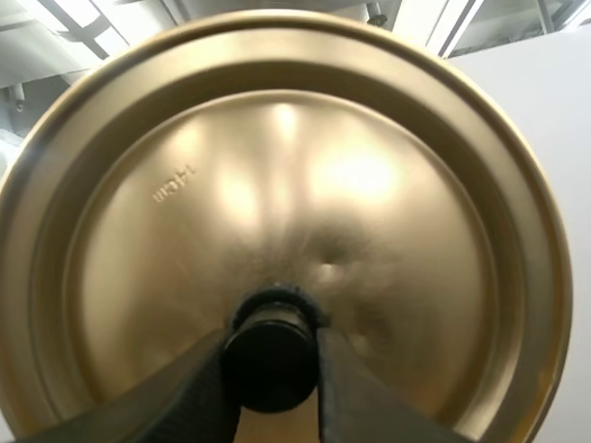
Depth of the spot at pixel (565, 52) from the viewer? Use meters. 0.424
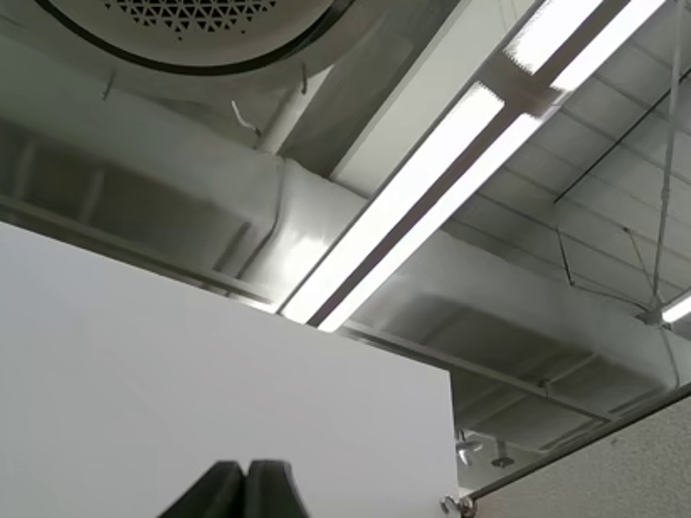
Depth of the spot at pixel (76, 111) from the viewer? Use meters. 1.862
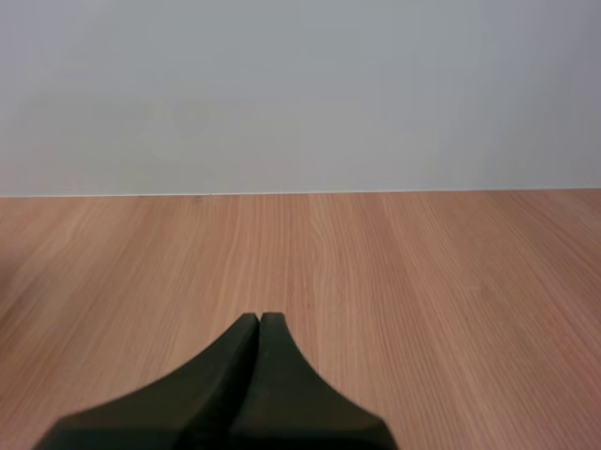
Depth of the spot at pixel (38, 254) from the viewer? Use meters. 0.342
